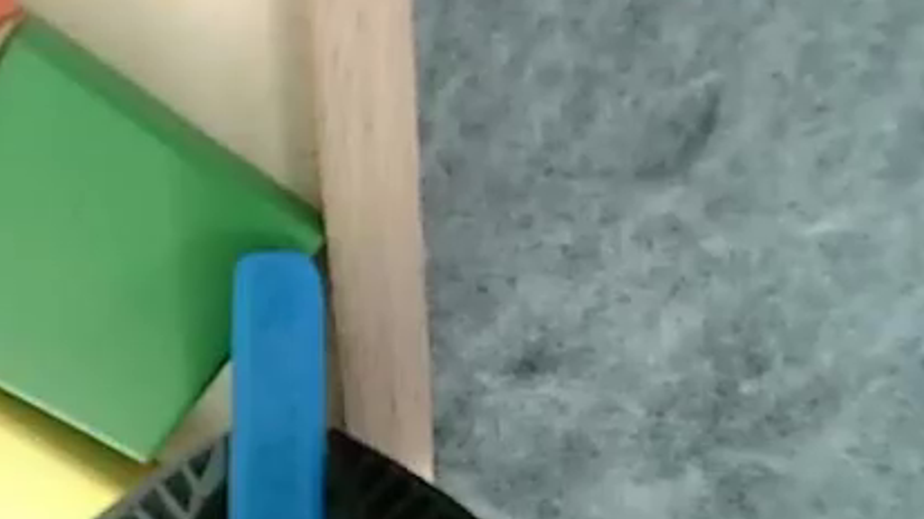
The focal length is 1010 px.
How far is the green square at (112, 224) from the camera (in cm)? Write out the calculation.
Physical size ≈ 3.6 cm
Endpoints: (11, 389), (178, 119)
Apparent size = sqrt((178 - 11)^2 + (389 - 119)^2) = 317 px
Depth = focal length * physical size / apparent size = 1010 * 3.6 / 317 = 11.5 cm
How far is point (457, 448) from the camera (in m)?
0.131
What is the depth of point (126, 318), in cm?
11.1
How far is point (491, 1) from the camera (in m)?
0.105
